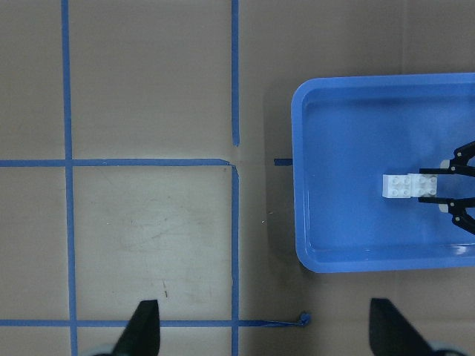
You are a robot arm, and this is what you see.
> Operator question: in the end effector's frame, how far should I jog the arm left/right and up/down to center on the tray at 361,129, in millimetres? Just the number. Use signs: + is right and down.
161, -91
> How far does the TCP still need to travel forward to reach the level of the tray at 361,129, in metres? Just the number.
0.349
